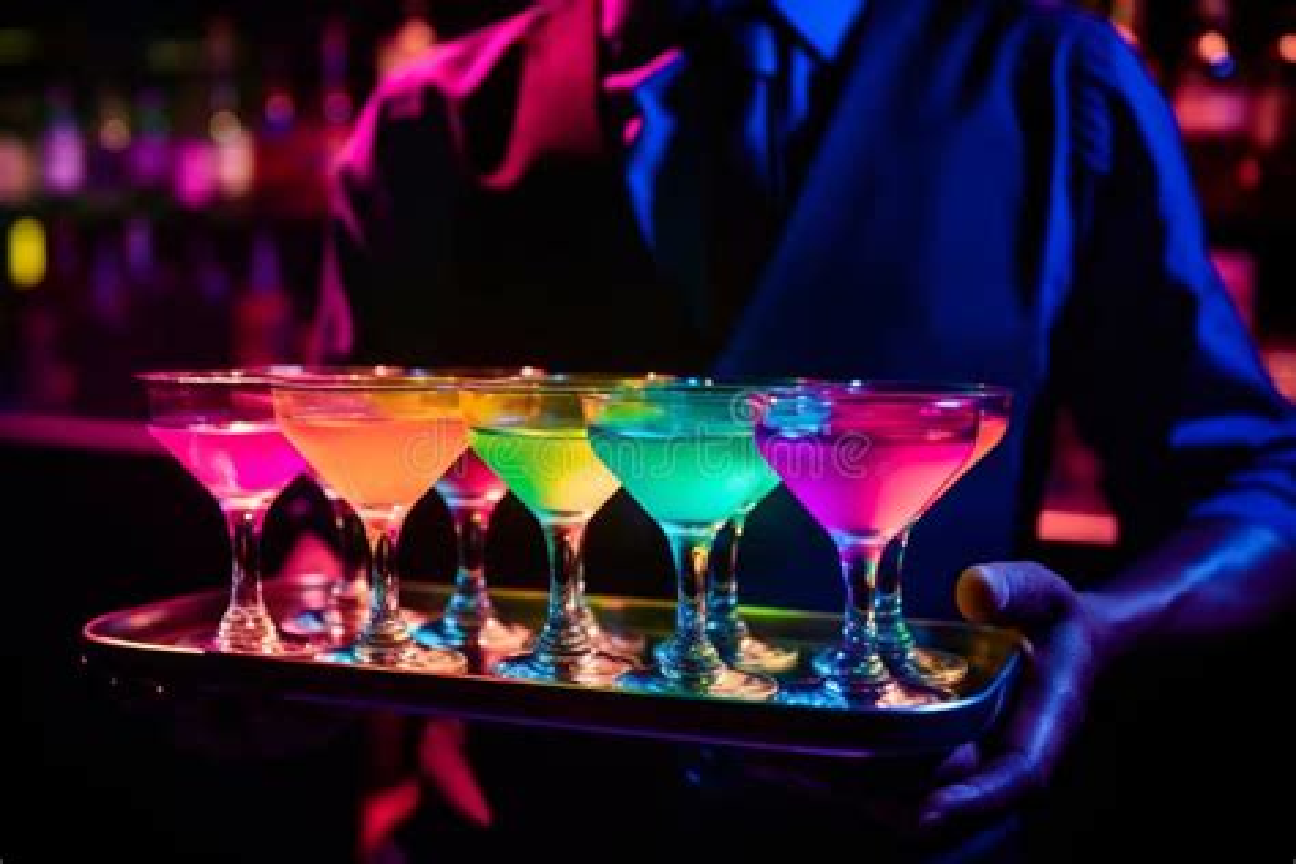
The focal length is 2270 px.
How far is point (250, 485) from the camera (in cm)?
117.0
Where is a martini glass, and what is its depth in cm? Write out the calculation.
Location: (865, 504)
Edge pixels: (859, 704), (865, 386)
Size in the image = √((865 - 859)² + (704 - 386)²) = 318 px
Real size ≈ 14.1 cm
Distance = focal length × real size / size in the image = 2270 × 14.1 / 318 = 100.7 cm
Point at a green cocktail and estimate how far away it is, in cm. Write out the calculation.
Location: (687, 504)
Edge pixels: (671, 386), (706, 693)
Size in the image = √((706 - 671)² + (693 - 386)²) = 309 px
Real size ≈ 14.2 cm
Distance = focal length × real size / size in the image = 2270 × 14.2 / 309 = 104.3 cm
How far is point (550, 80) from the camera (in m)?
1.40
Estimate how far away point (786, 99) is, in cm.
135.3
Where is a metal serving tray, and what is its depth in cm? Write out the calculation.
Location: (559, 704)
Edge pixels: (83, 646), (1002, 704)
Size in the image = √((1002 - 83)² + (704 - 646)²) = 921 px
Real size ≈ 42.5 cm
Distance = focal length × real size / size in the image = 2270 × 42.5 / 921 = 104.8 cm
